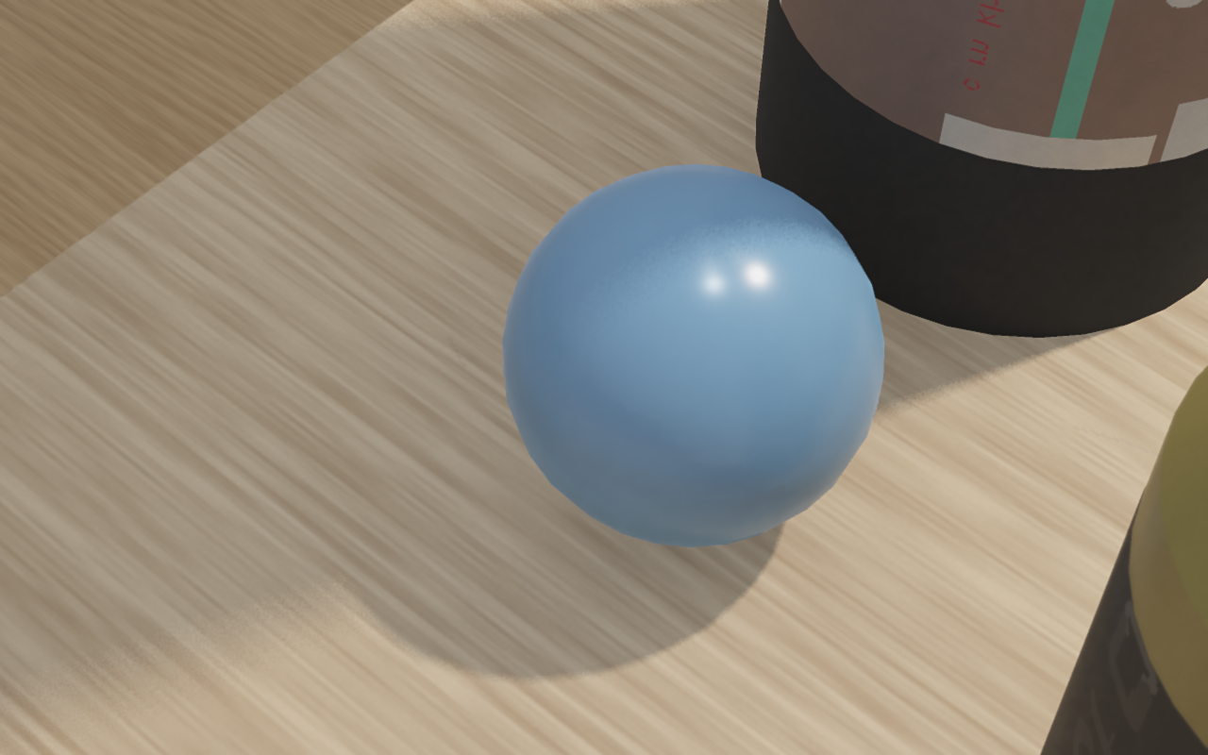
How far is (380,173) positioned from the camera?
360mm

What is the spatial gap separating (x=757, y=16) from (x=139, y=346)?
5.22 inches

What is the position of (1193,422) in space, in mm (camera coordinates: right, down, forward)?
(59, 4, 204)

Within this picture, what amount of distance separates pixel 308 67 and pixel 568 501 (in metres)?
1.170

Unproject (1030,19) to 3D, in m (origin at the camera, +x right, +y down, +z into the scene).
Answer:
(0.060, -0.050, 0.287)

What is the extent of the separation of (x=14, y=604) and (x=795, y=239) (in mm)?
127

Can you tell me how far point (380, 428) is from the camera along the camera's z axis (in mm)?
326

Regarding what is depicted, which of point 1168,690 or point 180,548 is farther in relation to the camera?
point 180,548

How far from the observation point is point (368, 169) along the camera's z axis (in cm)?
36.0

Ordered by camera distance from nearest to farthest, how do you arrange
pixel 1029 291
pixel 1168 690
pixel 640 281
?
1. pixel 1168 690
2. pixel 640 281
3. pixel 1029 291

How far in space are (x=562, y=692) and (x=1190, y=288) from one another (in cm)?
13.0

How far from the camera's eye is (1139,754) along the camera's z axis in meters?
0.214

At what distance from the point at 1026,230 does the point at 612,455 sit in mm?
83

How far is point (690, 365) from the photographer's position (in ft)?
0.893

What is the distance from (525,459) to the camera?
12.69 inches

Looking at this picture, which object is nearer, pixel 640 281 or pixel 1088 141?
pixel 640 281

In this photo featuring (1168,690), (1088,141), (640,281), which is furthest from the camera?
(1088,141)

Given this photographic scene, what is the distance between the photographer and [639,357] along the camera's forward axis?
273 millimetres

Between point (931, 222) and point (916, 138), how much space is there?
0.055 feet

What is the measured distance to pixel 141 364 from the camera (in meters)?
0.333

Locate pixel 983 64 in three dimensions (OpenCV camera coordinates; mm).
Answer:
(55, -45, 296)

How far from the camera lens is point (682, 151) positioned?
14.35 inches

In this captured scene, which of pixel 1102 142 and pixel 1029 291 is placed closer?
pixel 1102 142
